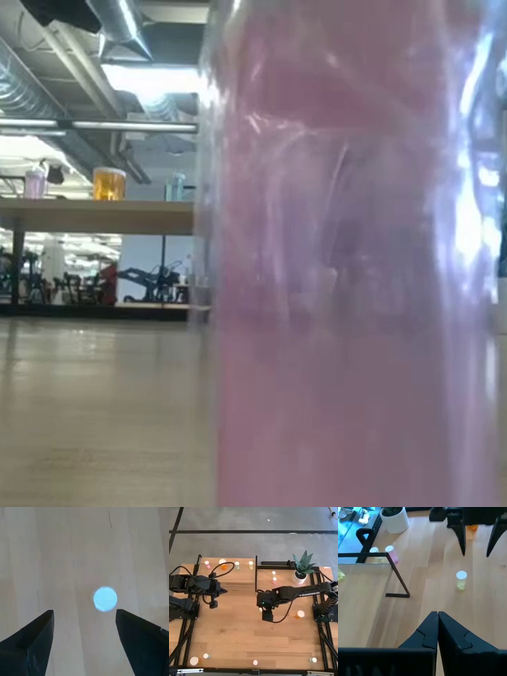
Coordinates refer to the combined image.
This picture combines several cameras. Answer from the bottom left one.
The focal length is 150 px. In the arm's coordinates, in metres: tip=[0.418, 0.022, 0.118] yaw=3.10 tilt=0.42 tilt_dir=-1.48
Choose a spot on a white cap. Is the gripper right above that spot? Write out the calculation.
White cap: at (105, 598)
Going straight down, the gripper lands at: (82, 606)
Error right in the image ~ 0.024 m
Error up in the image ~ 0.013 m
Image right, in the arm's axes = (cos(yaw), sin(yaw)) = (cos(3.10), sin(3.10)) = (-0.999, 0.042)
Image up, in the arm's axes = (-sin(yaw), cos(yaw)) = (-0.042, -0.999)
Move = error right * image right + error up * image up = 0.024 * (-0.999, 0.042) + 0.013 * (-0.042, -0.999) = (-0.025, -0.012) m
Target = tip + move = (0.418, 0.022) + (-0.025, -0.012) = (0.393, 0.010) m
Distance to move = sqrt((-0.025)**2 + (-0.012)**2) = 0.028 m
Lined up (within 0.02 m)? 0.028 >= 0.02, so no
